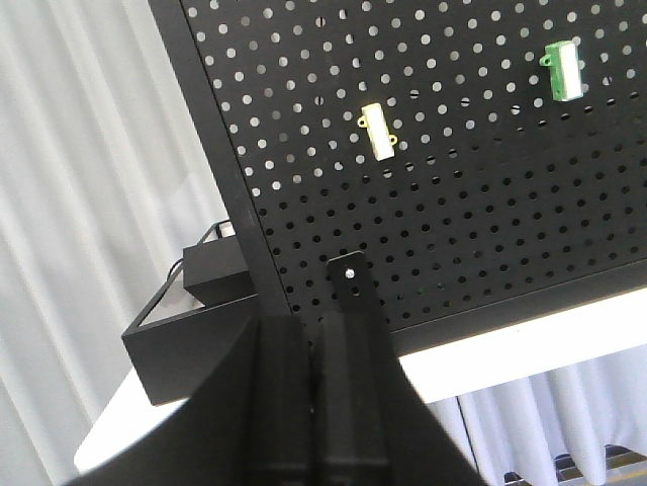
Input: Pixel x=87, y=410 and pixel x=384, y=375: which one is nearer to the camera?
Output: pixel x=384, y=375
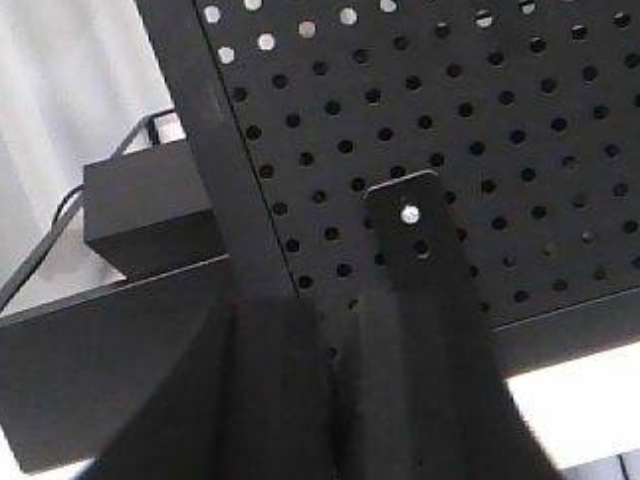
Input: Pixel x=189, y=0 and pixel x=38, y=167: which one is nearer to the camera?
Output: pixel x=189, y=0
